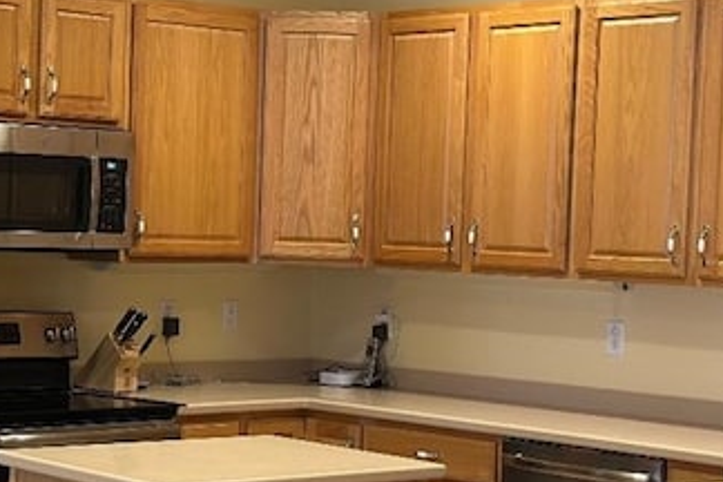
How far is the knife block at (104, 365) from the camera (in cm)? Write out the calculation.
Edge pixels: (76, 373), (139, 373)
Physical span ≈ 21.6 cm
Span in pixels = 139 - 76 = 63 px
Focal length ≈ 1680 px
Distance from the camera = focal length × physical span / span in pixels = 1680 × 21.6 / 63 = 576.0 cm
